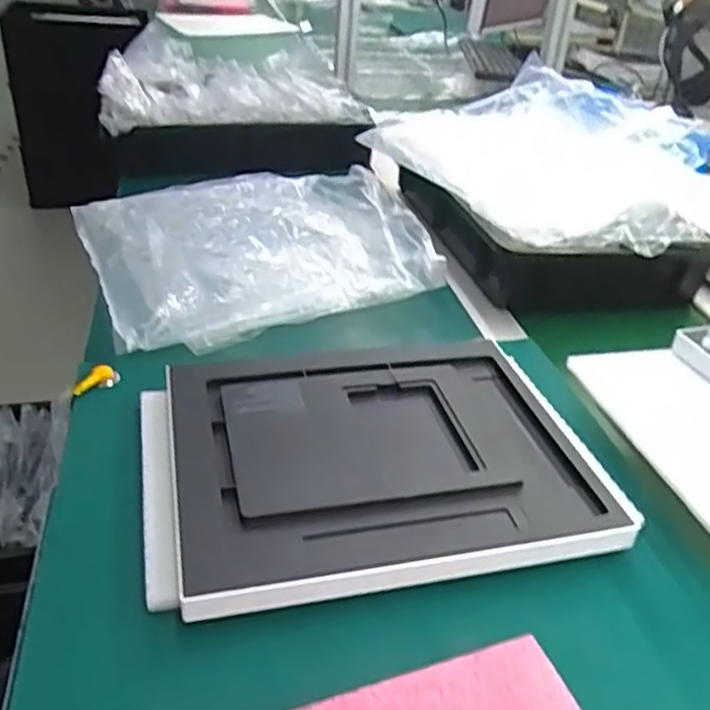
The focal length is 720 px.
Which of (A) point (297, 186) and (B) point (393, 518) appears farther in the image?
(A) point (297, 186)

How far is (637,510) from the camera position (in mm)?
526

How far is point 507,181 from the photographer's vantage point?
1.186 m

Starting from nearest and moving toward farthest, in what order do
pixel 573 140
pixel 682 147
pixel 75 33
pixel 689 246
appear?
pixel 689 246, pixel 682 147, pixel 573 140, pixel 75 33

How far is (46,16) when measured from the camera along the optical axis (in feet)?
7.429

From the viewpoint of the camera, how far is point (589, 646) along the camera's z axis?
47.1 cm

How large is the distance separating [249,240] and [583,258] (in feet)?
1.233

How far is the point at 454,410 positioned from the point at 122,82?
0.728 meters

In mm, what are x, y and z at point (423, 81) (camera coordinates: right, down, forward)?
(142, -565, 1497)

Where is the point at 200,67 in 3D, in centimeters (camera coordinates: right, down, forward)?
(-26.3, -49.0, 123.3)

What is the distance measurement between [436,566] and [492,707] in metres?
0.094

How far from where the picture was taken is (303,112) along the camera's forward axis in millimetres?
1090

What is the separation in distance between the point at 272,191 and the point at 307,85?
279 millimetres

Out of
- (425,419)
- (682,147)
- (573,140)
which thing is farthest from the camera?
(573,140)

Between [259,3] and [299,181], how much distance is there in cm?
145.8

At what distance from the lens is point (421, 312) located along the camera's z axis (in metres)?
0.777

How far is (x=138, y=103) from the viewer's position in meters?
0.997

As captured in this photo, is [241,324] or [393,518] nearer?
[393,518]

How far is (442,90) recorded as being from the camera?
152.9 centimetres

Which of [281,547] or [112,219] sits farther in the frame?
[112,219]

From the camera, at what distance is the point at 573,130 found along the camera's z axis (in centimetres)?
108.5

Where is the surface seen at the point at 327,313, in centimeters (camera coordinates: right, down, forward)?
(-2.9, -4.2, 74.6)

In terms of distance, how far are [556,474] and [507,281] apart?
0.989ft
